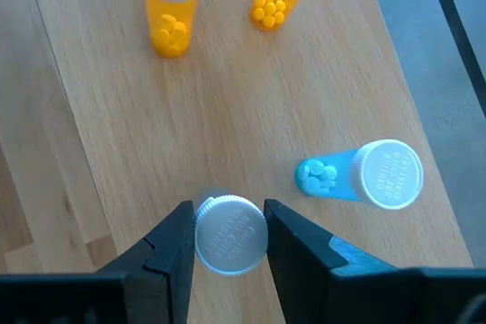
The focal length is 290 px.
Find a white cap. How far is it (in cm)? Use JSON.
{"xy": [230, 220], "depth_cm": 9.7}
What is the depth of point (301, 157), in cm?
16.8
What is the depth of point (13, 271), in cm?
27.8
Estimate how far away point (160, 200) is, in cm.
15.7
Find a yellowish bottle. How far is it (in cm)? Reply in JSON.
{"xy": [166, 14], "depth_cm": 14.2}
